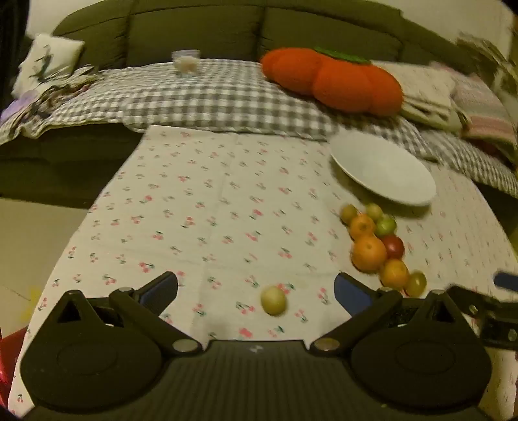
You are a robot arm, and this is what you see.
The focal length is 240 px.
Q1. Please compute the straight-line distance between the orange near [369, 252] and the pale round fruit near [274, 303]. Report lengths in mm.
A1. 118

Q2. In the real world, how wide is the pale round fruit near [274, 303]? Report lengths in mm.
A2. 23

